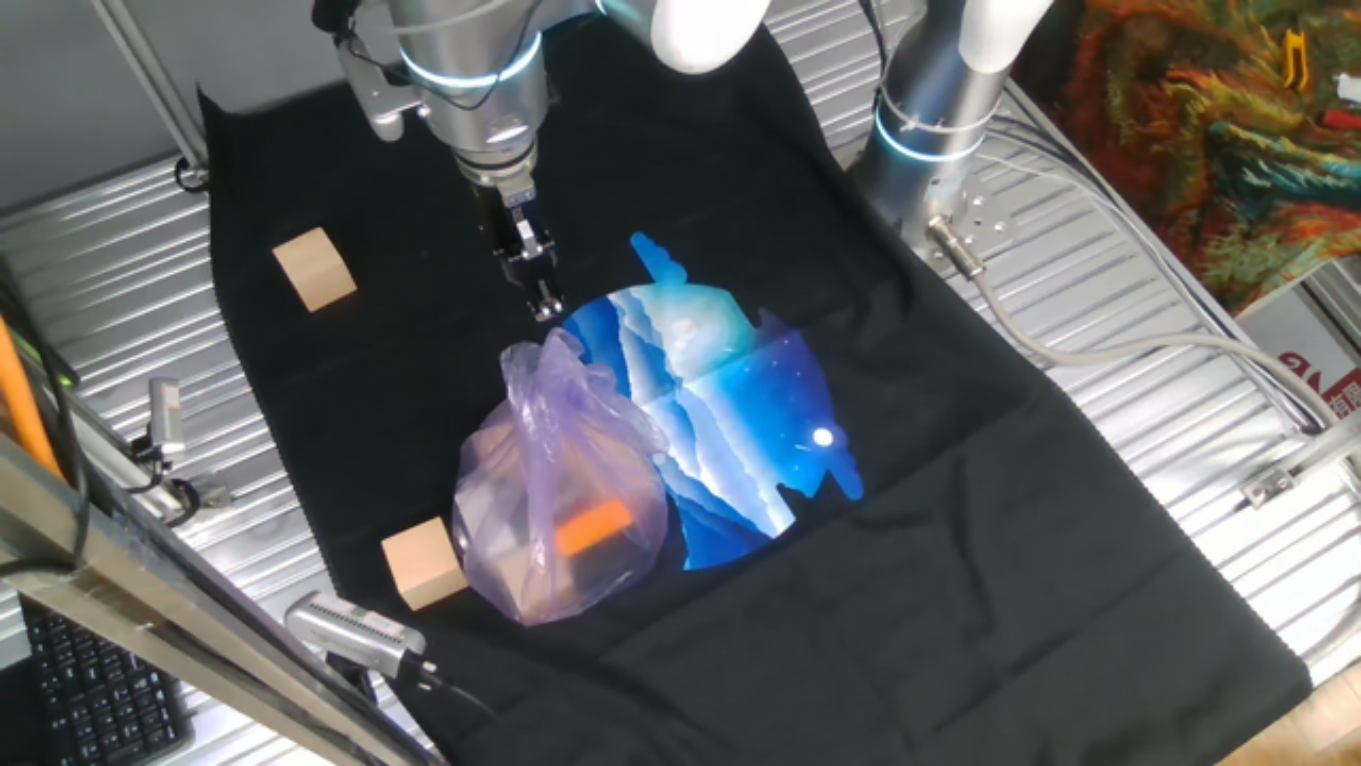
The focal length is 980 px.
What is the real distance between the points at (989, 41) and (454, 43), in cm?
53.0
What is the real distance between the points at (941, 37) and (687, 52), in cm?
41.9
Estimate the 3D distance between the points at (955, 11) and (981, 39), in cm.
3.7
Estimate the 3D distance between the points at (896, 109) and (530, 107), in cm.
48.0
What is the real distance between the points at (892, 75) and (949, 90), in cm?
7.5
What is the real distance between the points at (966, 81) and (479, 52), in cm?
53.6
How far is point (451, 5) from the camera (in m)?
0.62
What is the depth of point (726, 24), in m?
0.64
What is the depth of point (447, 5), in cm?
62.3
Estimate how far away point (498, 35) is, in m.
0.66
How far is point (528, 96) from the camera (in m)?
0.72
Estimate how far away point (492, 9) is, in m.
0.64
